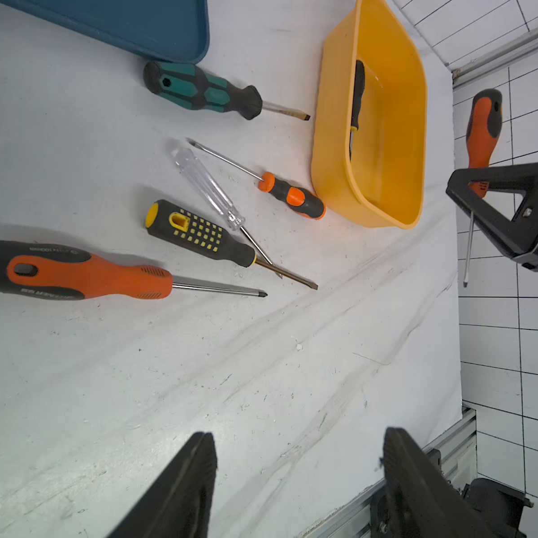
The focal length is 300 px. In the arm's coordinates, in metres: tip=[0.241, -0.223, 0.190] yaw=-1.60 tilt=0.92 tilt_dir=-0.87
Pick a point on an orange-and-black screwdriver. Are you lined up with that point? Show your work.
Orange-and-black screwdriver: pixel (45, 271)
Spot straight below the gripper: (124, 361)
Offset right in the image ~ -0.051 m
Offset up in the image ~ 0.056 m
Image right, in the arm's axes = (cos(yaw), sin(yaw)) = (cos(-1.60), sin(-1.60)) = (-0.029, -1.000)
Image up, in the arm's axes = (-sin(yaw), cos(yaw)) = (1.000, -0.029)
Move = offset right * image right + offset up * image up = -0.051 * (-0.029, -1.000) + 0.056 * (1.000, -0.029) = (0.057, 0.049) m
Goal = tip + move = (0.241, -0.223) + (0.057, 0.049) = (0.298, -0.174) m
Length of the move = sqrt(0.057**2 + 0.049**2) = 0.075 m
Lined up (within 0.02 m)? 0.075 >= 0.02, so no
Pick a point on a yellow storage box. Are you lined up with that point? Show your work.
Yellow storage box: pixel (370, 185)
Spot straight below the gripper: (124, 361)
Offset right in the image ~ 0.303 m
Offset up in the image ~ 0.190 m
Image right, in the arm's axes = (cos(yaw), sin(yaw)) = (cos(-1.60), sin(-1.60)) = (-0.029, -1.000)
Image up, in the arm's axes = (-sin(yaw), cos(yaw)) = (1.000, -0.029)
Move = offset right * image right + offset up * image up = 0.303 * (-0.029, -1.000) + 0.190 * (1.000, -0.029) = (0.181, -0.309) m
Goal = tip + move = (0.241, -0.223) + (0.181, -0.309) = (0.422, -0.532) m
Length of the move = sqrt(0.181**2 + (-0.309)**2) = 0.358 m
Lined up (within 0.02 m)? 0.358 >= 0.02, so no
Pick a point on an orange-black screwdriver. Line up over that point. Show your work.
Orange-black screwdriver: pixel (298, 198)
Spot straight below the gripper: (124, 361)
Offset right in the image ~ 0.148 m
Offset up in the image ~ 0.136 m
Image right, in the arm's axes = (cos(yaw), sin(yaw)) = (cos(-1.60), sin(-1.60)) = (-0.029, -1.000)
Image up, in the arm's axes = (-sin(yaw), cos(yaw)) = (1.000, -0.029)
Move = offset right * image right + offset up * image up = 0.148 * (-0.029, -1.000) + 0.136 * (1.000, -0.029) = (0.132, -0.152) m
Goal = tip + move = (0.241, -0.223) + (0.132, -0.152) = (0.373, -0.375) m
Length of the move = sqrt(0.132**2 + (-0.152)**2) = 0.201 m
Already lined up (within 0.02 m)? 0.201 >= 0.02, so no
